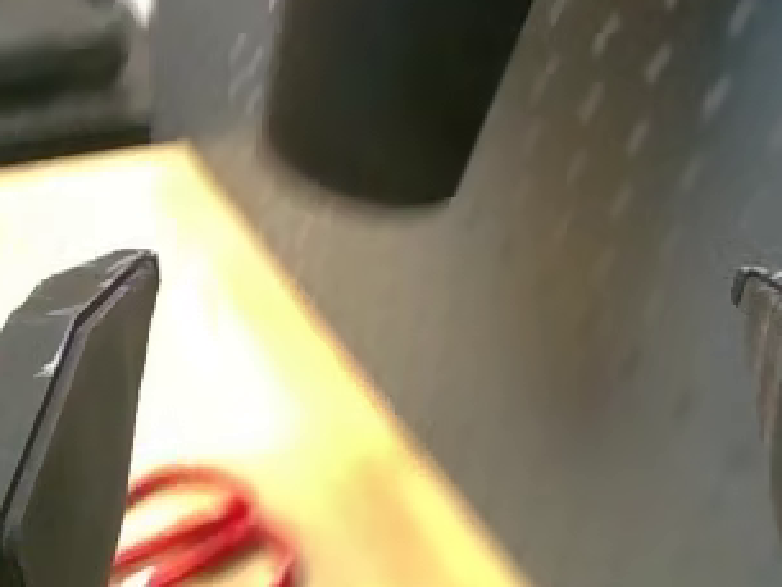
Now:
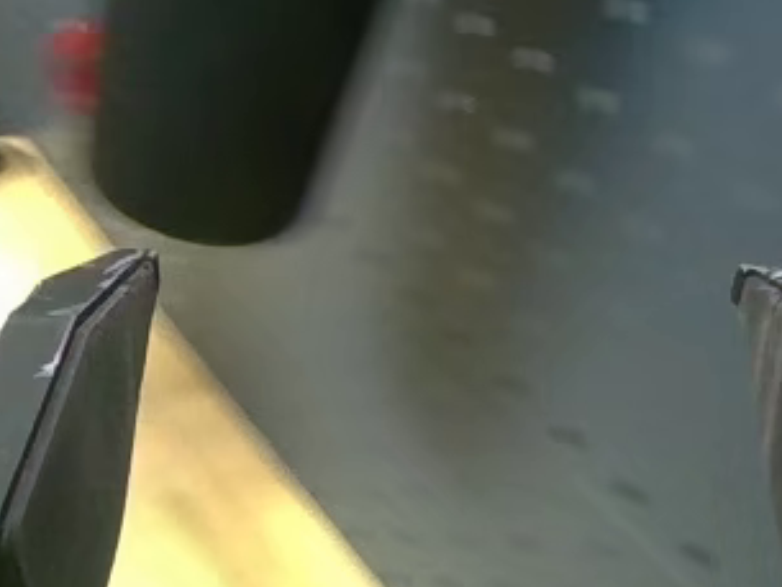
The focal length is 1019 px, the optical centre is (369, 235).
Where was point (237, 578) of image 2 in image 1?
[378, 536]
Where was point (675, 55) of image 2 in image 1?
out of view
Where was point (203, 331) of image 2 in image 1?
[352, 318]
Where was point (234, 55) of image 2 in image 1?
[398, 55]
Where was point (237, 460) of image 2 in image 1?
[380, 434]
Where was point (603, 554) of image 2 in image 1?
[715, 515]
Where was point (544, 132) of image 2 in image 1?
[667, 128]
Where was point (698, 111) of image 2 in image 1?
out of view
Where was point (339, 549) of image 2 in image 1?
[472, 518]
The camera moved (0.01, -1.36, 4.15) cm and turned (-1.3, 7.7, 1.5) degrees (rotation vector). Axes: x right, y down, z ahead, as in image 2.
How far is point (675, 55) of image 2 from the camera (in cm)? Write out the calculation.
Match in image 1: out of view, so can't triangulate
Depth ≈ 23.7 cm
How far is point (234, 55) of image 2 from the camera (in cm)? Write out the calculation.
Match in image 1: (398, 55)
Lens distortion: small
With the camera's turn undone = (398, 55) rotated by (1.3, -7.7, -1.5) degrees = (255, 31)
Parallax in y = 31 - 55 = -24 px
Pixels from centre = 31 - 235 = -204 px
Depth = (focal length × move down - pixels from centre × move ahead) / parallax = (1019 × (-1.36) - (-204) × 4.15) / (-24) = (-1385.84 - (-846.6)) / (-24) = -539.24 / (-24) = 22.5 cm
